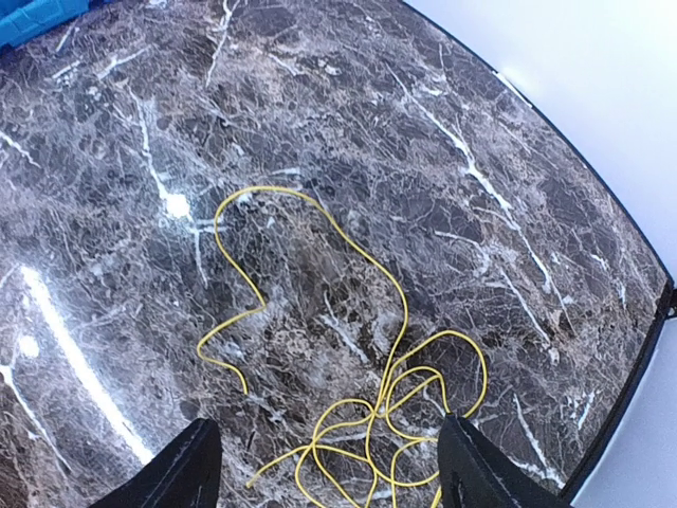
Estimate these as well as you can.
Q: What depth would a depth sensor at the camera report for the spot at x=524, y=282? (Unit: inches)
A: 11.5 inches
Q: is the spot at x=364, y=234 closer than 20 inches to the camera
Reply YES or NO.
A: YES
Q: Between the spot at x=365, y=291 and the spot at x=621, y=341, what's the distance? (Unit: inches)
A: 11.3 inches
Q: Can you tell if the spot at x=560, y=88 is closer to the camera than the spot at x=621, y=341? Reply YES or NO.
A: NO
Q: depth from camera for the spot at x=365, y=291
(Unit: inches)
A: 10.8 inches
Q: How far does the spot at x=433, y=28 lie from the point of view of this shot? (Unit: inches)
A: 14.9 inches
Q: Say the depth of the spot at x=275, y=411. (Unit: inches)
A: 9.5 inches
